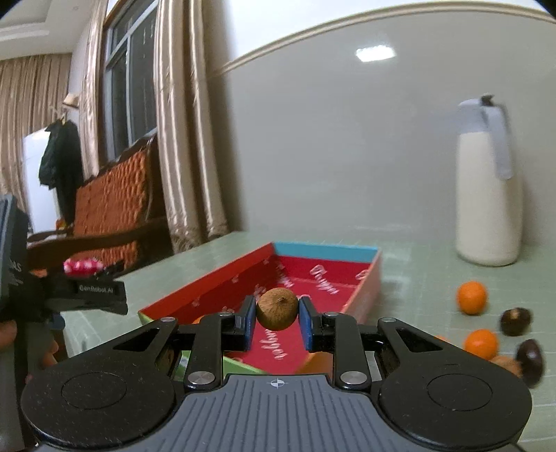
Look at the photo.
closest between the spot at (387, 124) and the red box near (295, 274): the red box near (295, 274)
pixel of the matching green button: not in the image
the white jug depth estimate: 0.281 m
